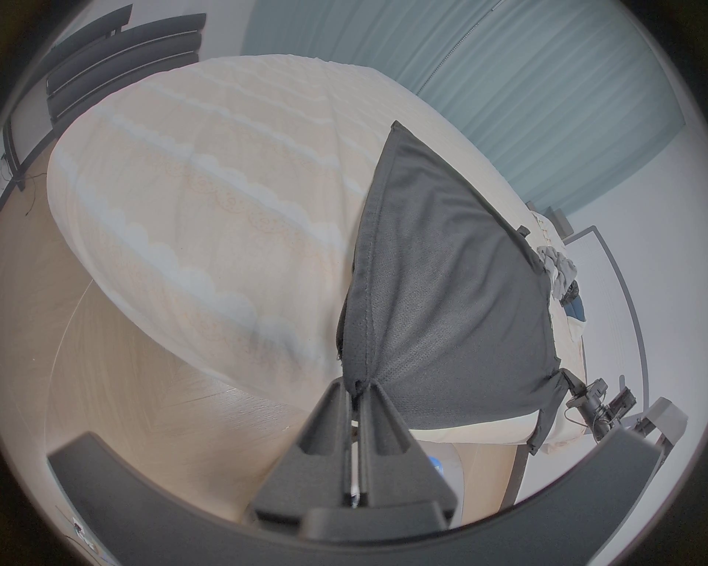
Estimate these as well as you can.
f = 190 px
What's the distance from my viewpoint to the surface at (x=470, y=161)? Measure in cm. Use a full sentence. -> Relative to the camera, the surface at (x=470, y=161) sits at a depth of 52.2 cm.
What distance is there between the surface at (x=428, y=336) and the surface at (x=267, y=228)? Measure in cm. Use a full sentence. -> Going straight from the surface at (x=428, y=336) to the surface at (x=267, y=228) covers 14.5 cm.
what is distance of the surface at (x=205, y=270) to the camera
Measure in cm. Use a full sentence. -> The distance from the camera to the surface at (x=205, y=270) is 9.5 cm.
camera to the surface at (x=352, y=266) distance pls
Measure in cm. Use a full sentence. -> In camera coordinates, the surface at (x=352, y=266) has a depth of 14.0 cm.
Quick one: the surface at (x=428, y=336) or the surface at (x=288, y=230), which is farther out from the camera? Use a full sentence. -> Comparing the surface at (x=288, y=230) with the surface at (x=428, y=336), the object at greater depth is the surface at (x=428, y=336).
